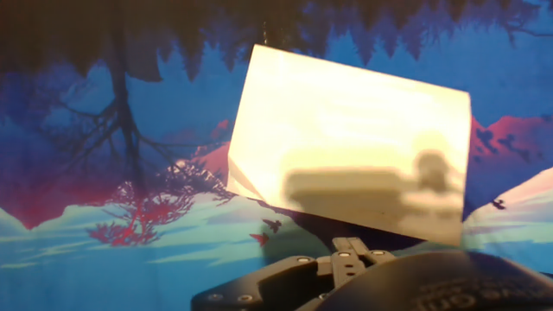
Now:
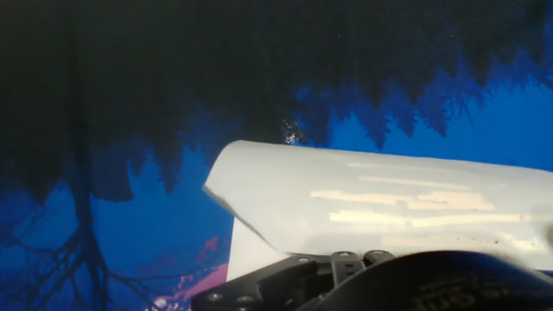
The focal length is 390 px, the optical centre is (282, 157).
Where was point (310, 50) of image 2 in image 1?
out of view
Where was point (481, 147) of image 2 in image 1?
[443, 73]
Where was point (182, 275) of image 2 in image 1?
[199, 145]
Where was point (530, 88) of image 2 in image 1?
[492, 29]
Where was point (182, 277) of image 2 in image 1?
[199, 147]
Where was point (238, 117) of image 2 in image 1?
[253, 23]
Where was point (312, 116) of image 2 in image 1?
[314, 29]
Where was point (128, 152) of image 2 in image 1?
[158, 41]
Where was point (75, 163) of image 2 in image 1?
[112, 45]
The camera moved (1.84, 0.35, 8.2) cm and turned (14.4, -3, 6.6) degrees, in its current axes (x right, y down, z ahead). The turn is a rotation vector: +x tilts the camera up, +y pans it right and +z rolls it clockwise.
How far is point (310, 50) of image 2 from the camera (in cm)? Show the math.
Same point in image 1: out of view, so can't triangulate
Depth by eye ~ 31.7 cm
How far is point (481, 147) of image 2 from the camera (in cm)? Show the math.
Same point in image 1: (443, 73)
Lens distortion: small
With the camera's turn undone = (443, 73) rotated by (-14.4, 3, -6.6) degrees = (457, 152)
Parallax in x = 457 - 481 = -24 px
Pixels from centre = 457 - 282 = 175 px
Depth = (focal length * move right - pixels from centre * move ahead) / parallax = (390 * 1.84 - 175 * 8.2) / (-24) = (717.6 - 1435) / (-24) = -717.4 / (-24) = 29.9 cm
